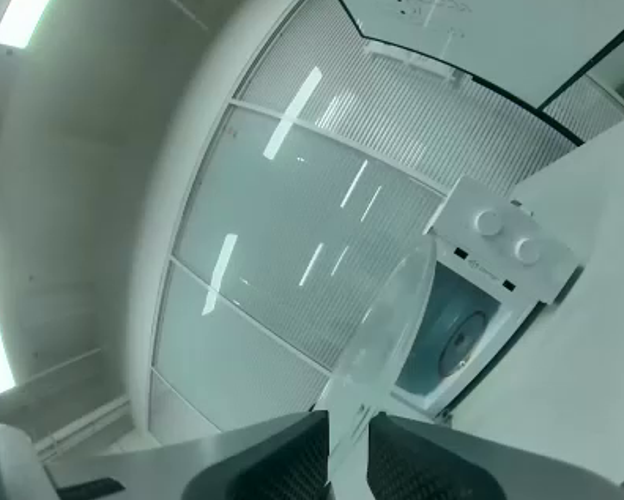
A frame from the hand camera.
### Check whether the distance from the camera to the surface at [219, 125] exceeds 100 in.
No

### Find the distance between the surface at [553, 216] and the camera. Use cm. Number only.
39.2

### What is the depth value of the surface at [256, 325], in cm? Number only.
132.9

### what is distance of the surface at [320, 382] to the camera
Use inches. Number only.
46.4

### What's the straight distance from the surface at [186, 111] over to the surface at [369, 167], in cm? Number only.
141.3

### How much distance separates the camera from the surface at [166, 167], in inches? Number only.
65.1

